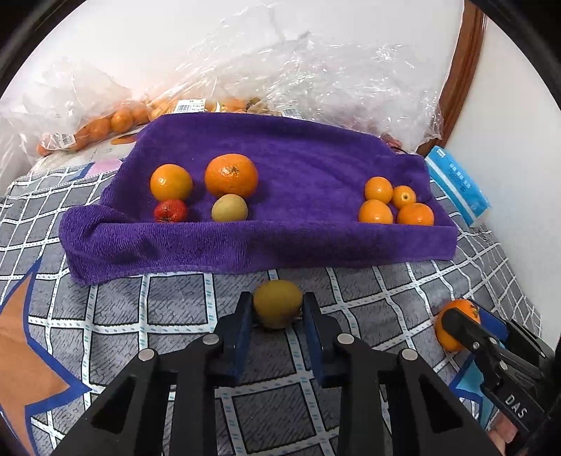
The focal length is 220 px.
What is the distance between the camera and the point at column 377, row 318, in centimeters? 13.3
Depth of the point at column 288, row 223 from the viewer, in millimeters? 123
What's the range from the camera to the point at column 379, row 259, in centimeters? 15.9
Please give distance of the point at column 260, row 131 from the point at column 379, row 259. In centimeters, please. 21.1
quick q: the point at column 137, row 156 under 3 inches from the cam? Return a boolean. False
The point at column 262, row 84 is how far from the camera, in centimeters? 27.8
